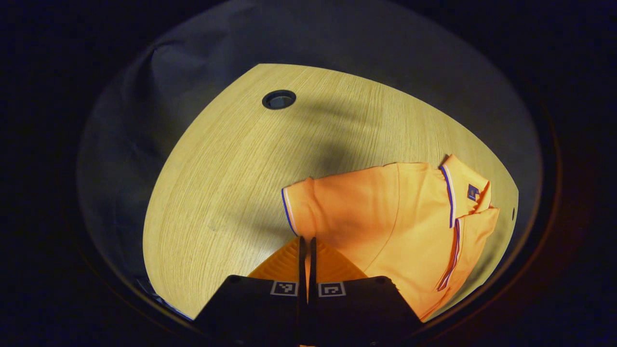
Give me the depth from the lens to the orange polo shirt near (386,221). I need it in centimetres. Approximately 15.6 cm.
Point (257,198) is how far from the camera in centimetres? Approximately 16.8 cm.
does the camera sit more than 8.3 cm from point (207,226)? Yes.
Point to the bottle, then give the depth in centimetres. There isn't a bottle in this view.
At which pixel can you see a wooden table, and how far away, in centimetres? (227,182), 17.4 cm
